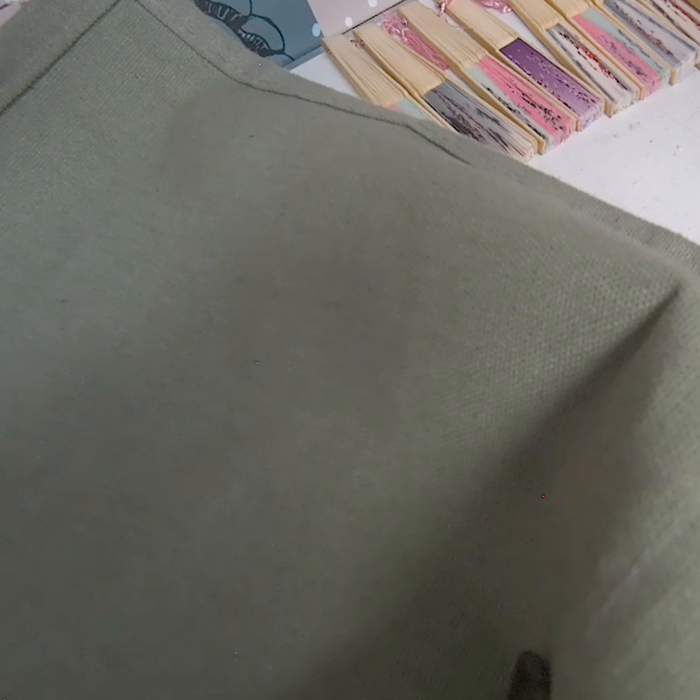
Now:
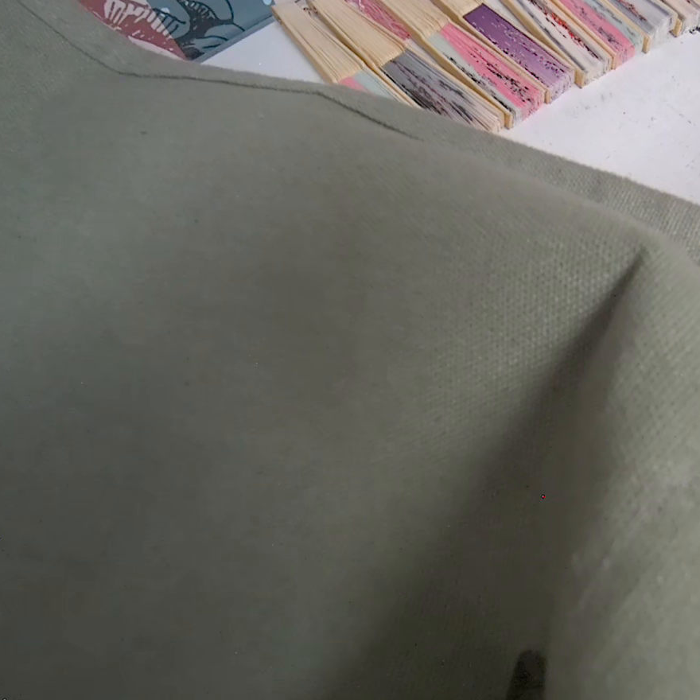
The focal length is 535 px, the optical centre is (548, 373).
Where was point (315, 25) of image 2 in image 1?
[361, 56]
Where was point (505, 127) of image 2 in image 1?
[538, 153]
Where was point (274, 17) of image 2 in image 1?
[322, 48]
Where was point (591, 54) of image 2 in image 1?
[620, 86]
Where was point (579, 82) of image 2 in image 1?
[608, 111]
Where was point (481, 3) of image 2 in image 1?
[517, 37]
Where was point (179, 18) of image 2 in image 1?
hidden
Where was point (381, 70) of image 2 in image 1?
[422, 98]
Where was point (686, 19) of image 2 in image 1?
out of view
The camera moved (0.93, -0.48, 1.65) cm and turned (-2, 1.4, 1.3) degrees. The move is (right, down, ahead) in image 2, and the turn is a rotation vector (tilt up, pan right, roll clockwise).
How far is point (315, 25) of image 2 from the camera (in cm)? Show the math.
In image 1: (361, 56)
Lens distortion: small, but non-square pixels can throw off triangulation
Estimated depth ≈ 41.8 cm
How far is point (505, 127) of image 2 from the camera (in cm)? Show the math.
In image 1: (538, 153)
Lens distortion: small, but non-square pixels can throw off triangulation
Estimated depth ≈ 38.1 cm
